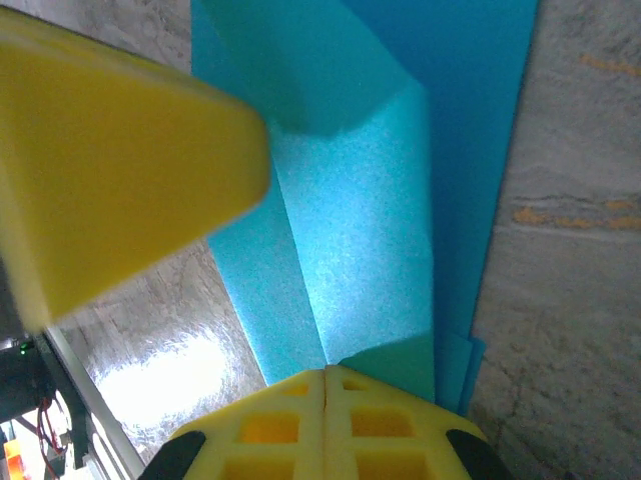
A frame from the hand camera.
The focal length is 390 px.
Operator: Does the gap between the lens and the spot at pixel 308,192 exceed 40 millimetres?
Robot: Yes.
Operator: Would you say the spot at pixel 72,100 is behind the spot at pixel 216,347, depth-wise, from the camera's view?
Robot: No.
Operator: Say which is nearer to the lens: the spot at pixel 322,335 or the spot at pixel 512,385.
Robot: The closer one is the spot at pixel 512,385.
Operator: I want the one farther from the camera, the spot at pixel 208,254 or the spot at pixel 434,117.
Robot: The spot at pixel 208,254 is further.
Operator: need distance the spot at pixel 308,192 to the spot at pixel 512,385
Roughly is fine.
Robot: Close to 56 millimetres.
